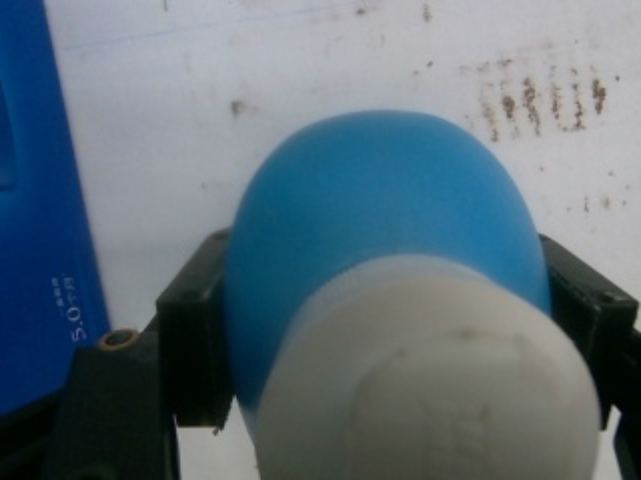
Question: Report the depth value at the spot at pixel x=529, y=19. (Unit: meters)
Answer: 0.207

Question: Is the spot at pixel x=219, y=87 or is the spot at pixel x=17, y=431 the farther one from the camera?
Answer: spot at pixel x=219, y=87

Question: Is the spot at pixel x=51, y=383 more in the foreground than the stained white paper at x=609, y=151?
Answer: yep

